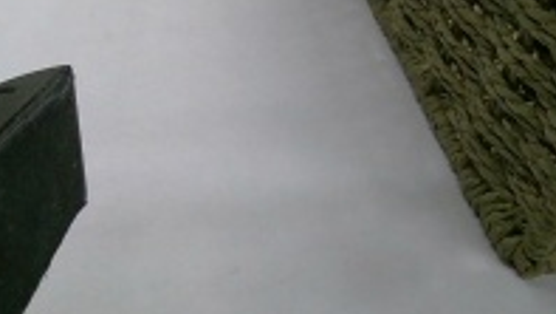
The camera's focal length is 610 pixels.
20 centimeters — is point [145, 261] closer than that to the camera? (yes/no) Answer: yes
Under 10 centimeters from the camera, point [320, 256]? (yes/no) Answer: no
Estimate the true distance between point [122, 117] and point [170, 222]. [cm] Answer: approx. 4.7 centimeters
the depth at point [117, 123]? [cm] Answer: approx. 20.0 centimeters
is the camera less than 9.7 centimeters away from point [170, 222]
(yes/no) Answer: no
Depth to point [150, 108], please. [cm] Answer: approx. 20.5 centimeters
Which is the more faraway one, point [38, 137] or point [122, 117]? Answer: point [122, 117]
